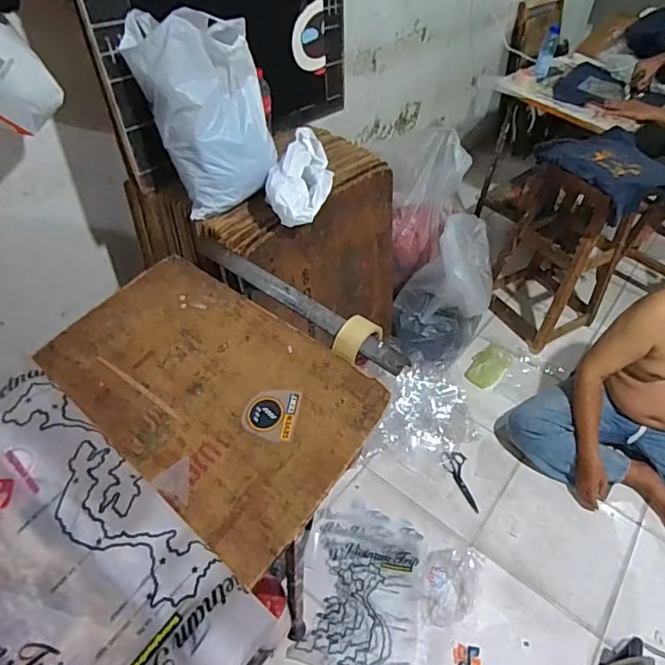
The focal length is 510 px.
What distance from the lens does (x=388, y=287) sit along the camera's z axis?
5.672ft

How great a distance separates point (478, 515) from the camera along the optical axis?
61.15 inches

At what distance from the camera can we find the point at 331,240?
4.539 feet

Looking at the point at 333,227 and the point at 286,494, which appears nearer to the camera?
the point at 286,494

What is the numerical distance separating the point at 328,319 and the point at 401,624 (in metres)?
0.91

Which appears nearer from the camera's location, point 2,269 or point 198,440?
point 198,440

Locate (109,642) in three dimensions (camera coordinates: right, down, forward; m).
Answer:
(-0.267, 0.374, 0.645)

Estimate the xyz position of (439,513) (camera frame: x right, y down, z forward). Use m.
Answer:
(0.332, 0.556, 1.547)

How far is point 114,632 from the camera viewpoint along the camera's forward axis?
0.65 meters

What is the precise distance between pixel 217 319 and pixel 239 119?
1.587 feet

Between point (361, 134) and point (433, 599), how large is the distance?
1864 mm

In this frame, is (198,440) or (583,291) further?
(583,291)

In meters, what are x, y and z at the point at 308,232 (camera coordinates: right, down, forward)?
(-0.058, -0.253, 1.283)

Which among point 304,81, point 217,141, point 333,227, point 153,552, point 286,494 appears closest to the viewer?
point 153,552

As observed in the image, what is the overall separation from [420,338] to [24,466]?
1323mm

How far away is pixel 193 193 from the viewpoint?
118.7 centimetres

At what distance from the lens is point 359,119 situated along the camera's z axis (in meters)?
2.23

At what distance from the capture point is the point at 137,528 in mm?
703

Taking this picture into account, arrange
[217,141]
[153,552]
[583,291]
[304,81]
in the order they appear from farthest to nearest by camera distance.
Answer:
[583,291] → [304,81] → [217,141] → [153,552]

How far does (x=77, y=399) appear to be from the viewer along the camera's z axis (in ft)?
2.85

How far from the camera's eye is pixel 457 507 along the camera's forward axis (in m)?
1.57

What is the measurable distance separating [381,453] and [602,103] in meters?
1.68

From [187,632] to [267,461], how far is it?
241 millimetres
